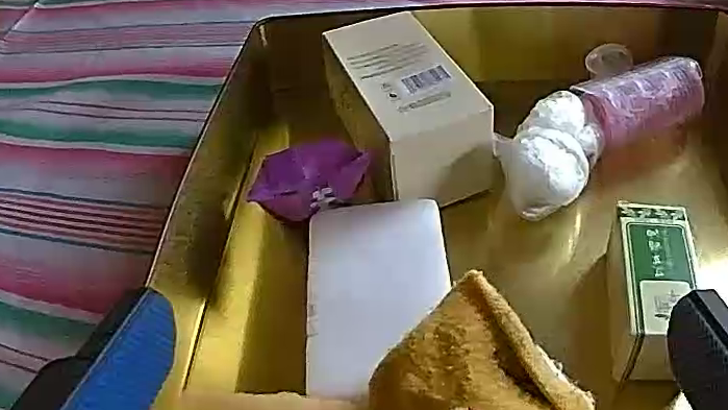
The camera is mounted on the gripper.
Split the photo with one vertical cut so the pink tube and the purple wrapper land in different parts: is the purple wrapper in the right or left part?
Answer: left
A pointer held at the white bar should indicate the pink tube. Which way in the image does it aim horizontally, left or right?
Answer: right
